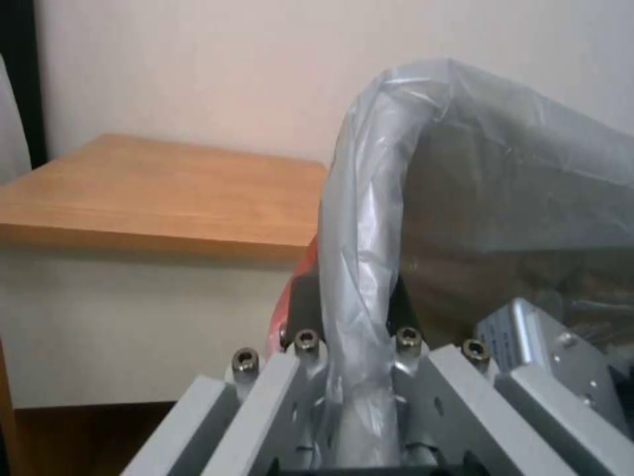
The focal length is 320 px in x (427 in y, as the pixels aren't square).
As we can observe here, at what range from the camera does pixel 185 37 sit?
0.547m

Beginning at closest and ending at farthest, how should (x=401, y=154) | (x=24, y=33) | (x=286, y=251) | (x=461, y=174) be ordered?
1. (x=401, y=154)
2. (x=461, y=174)
3. (x=286, y=251)
4. (x=24, y=33)

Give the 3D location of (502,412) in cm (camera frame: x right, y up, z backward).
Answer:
(4.1, -2.9, -7.2)

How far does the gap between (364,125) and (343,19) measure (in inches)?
21.32

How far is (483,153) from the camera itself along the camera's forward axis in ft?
0.478

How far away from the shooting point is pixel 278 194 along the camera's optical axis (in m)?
0.449

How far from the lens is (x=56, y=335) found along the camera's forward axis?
32.1cm

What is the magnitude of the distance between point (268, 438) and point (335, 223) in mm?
64

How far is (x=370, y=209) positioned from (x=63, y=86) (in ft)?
2.078

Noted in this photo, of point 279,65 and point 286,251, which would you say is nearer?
point 286,251

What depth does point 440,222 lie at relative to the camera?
171mm

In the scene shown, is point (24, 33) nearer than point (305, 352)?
No

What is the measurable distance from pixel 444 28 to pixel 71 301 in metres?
0.695

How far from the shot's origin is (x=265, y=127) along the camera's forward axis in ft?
2.033

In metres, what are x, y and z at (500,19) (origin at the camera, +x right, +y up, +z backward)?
(0.377, 0.344, -0.659)

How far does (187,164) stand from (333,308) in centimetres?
44.9

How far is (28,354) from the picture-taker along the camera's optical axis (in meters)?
0.321

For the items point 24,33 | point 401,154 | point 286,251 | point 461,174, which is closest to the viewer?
point 401,154

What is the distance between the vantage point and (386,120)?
0.126 metres

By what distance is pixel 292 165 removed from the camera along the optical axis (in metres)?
0.592

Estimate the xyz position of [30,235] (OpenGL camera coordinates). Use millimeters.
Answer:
(-250, 4, -276)

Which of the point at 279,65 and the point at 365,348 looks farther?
the point at 279,65

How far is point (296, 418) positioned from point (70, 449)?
53.3 cm
